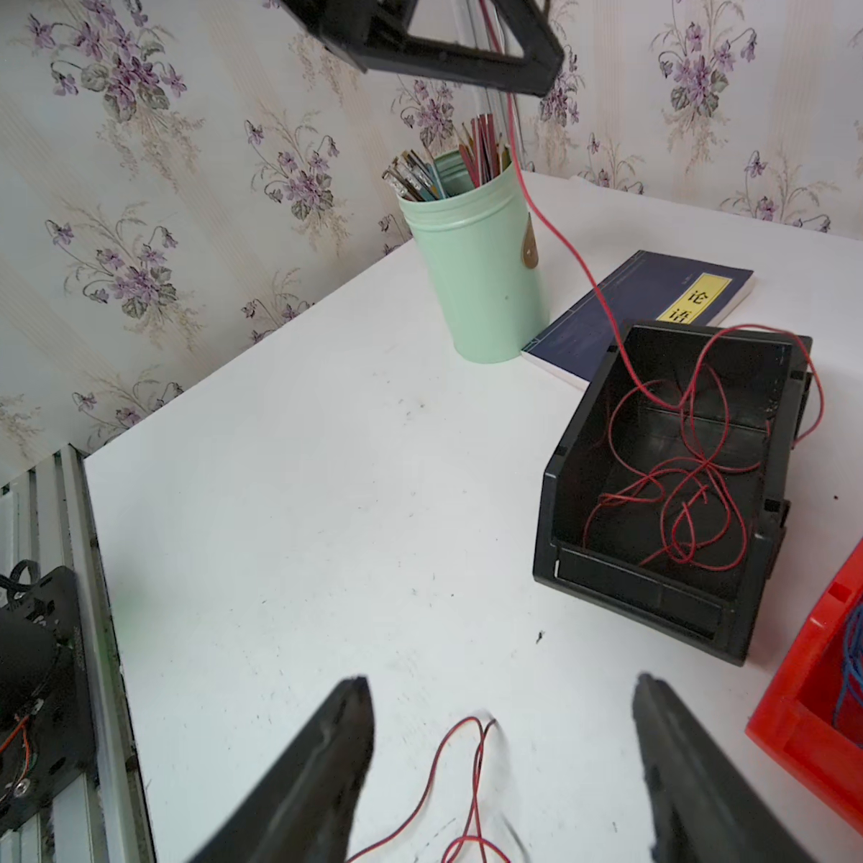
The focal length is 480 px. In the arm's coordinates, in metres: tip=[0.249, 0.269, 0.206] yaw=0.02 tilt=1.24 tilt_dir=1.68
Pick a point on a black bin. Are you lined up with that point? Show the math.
Black bin: pixel (696, 603)
Where the gripper would land, going straight down: (598, 841)
Offset right in the picture ≈ 0.068 m
Offset up in the picture ≈ 0.086 m
Picture right, in the arm's axes = (cos(yaw), sin(yaw)) = (cos(0.02), sin(0.02)) = (1.000, 0.020)
Picture up, in the arm's axes = (-sin(yaw), cos(yaw)) = (-0.020, 1.000)
Move = offset right × picture right + offset up × picture up = 0.068 × (1.000, 0.020) + 0.086 × (-0.020, 1.000) = (0.066, 0.087) m
Target = tip + move = (0.249, 0.269) + (0.066, 0.087) = (0.315, 0.356) m
Distance to move = √(0.066² + 0.087²) = 0.109 m
Lined up (within 0.02 m)? 0.109 ≥ 0.02, so no
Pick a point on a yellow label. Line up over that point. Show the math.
Yellow label: pixel (705, 289)
Where the gripper would land, going straight down: (598, 841)
Offset right in the picture ≈ 0.157 m
Offset up in the picture ≈ 0.375 m
Picture right, in the arm's axes = (cos(yaw), sin(yaw)) = (cos(0.02), sin(0.02)) = (1.000, 0.020)
Picture up, in the arm's axes = (-sin(yaw), cos(yaw)) = (-0.020, 1.000)
Move = offset right × picture right + offset up × picture up = 0.157 × (1.000, 0.020) + 0.375 × (-0.020, 1.000) = (0.149, 0.378) m
Target = tip + move = (0.249, 0.269) + (0.149, 0.378) = (0.398, 0.647) m
Distance to move = √(0.149² + 0.378²) = 0.406 m
Lined up to begin with (within 0.02 m)? 0.406 ≥ 0.02, so no
